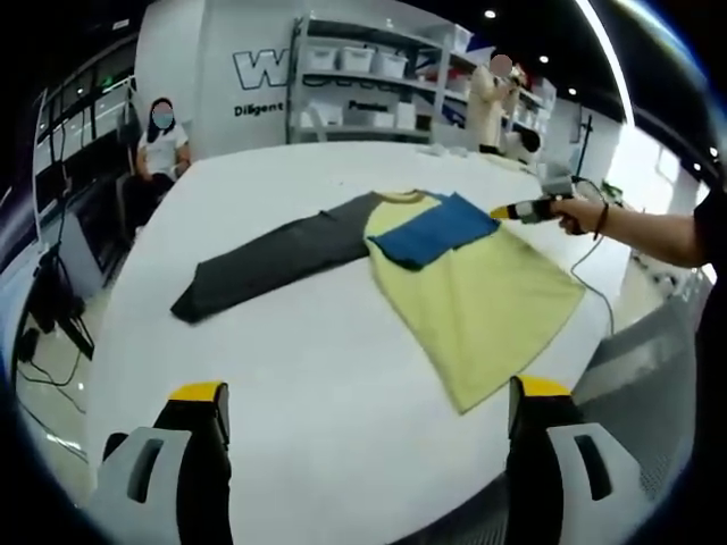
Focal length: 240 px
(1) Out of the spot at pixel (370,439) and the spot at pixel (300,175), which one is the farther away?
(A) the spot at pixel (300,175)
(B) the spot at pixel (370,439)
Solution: A
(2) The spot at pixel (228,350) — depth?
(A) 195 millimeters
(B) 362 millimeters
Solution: A
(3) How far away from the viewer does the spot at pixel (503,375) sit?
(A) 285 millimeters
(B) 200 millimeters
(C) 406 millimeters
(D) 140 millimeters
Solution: B
